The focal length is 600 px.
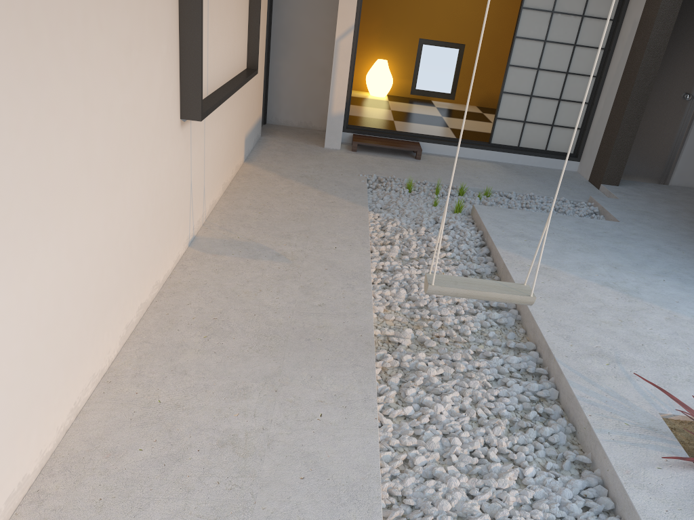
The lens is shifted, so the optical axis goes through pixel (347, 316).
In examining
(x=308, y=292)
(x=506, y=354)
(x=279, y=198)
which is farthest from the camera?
(x=279, y=198)

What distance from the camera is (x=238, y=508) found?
1838mm

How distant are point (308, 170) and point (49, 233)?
3666mm

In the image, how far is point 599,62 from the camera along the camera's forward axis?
6013mm

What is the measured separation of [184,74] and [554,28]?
14.5ft

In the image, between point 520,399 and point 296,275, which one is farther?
point 296,275

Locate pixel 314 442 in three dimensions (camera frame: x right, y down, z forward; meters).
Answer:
(-0.12, 0.45, 2.14)

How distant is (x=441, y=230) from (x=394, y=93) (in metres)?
6.95

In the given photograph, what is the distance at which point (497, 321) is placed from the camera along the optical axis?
10.5 feet

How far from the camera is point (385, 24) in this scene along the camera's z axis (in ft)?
27.3

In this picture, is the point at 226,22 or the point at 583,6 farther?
the point at 583,6

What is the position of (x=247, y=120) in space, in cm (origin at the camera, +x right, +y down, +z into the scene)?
(-85, -168, 511)

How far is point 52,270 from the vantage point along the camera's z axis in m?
1.80

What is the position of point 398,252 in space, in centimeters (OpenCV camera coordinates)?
(34, -42, 394)

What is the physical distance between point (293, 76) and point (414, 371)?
15.6 ft

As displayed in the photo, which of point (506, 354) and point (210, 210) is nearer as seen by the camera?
point (506, 354)

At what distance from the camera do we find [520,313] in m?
3.30

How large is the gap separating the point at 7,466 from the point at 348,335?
1.54 m

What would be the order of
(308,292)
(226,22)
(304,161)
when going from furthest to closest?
(304,161)
(226,22)
(308,292)

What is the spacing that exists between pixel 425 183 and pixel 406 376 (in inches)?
119

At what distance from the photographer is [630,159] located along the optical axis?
6116 mm

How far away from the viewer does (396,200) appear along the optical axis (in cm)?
484

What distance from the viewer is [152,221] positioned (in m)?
2.74
